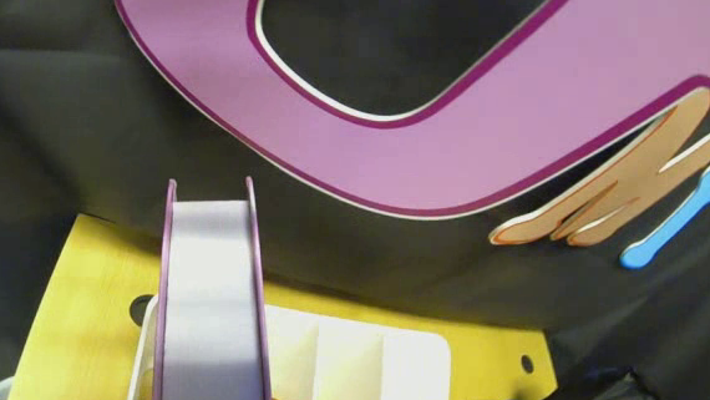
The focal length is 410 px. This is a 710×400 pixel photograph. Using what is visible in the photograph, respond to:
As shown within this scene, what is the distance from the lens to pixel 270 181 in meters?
0.335

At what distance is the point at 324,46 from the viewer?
0.220 m

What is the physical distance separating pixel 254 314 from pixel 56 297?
410mm

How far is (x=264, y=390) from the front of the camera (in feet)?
0.331

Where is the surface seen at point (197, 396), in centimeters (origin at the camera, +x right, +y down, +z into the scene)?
(-4.1, 6.4, 9.3)

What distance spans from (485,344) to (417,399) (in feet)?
1.409

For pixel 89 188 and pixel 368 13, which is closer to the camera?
pixel 368 13

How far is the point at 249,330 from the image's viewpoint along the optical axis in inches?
4.55

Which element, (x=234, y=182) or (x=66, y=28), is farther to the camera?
(x=234, y=182)

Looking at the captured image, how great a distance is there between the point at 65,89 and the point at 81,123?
39mm

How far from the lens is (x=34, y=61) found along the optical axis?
0.192 m

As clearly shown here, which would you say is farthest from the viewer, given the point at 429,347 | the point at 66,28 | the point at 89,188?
the point at 429,347

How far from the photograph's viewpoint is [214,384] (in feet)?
0.323

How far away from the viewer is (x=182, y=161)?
0.306 m

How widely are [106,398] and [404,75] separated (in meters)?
0.448

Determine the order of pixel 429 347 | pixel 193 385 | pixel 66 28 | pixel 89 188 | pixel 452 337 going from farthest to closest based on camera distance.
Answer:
pixel 452 337, pixel 429 347, pixel 89 188, pixel 66 28, pixel 193 385

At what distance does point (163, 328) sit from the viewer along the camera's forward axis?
0.347 feet

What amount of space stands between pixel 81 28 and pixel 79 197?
21.1 cm

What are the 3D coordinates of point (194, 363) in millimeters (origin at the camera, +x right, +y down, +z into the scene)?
(-44, 55, 101)

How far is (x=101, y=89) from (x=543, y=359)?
108.1 centimetres

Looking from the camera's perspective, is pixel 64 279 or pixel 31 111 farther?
pixel 64 279

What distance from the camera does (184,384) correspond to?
95 mm

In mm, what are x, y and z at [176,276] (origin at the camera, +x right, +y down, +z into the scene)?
(-59, 29, 121)
